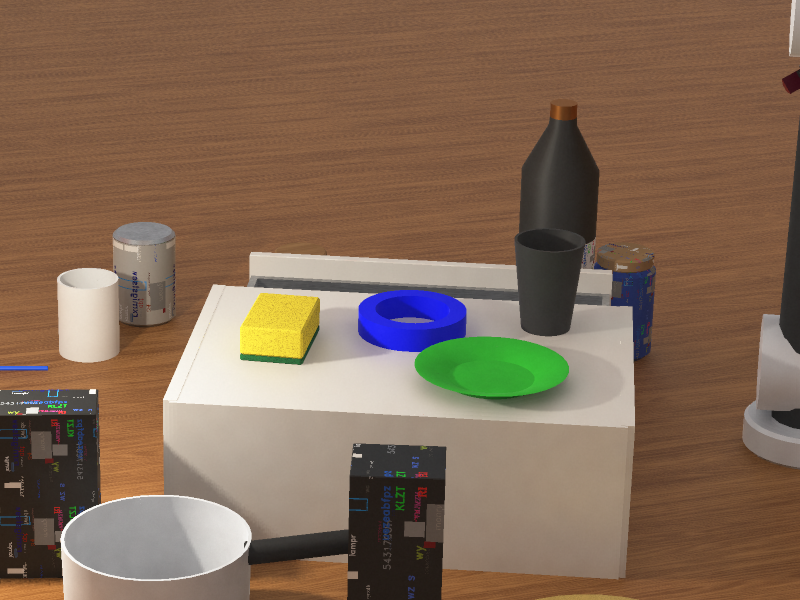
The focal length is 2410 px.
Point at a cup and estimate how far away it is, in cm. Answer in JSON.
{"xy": [547, 278], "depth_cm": 241.8}
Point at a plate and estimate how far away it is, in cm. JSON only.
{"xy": [491, 367], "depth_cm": 235.8}
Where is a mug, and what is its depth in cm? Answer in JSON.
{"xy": [88, 314], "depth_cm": 274.2}
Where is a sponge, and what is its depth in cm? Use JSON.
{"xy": [280, 328], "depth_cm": 235.4}
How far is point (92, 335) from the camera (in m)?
2.752
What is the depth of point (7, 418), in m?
2.209
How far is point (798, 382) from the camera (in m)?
2.517
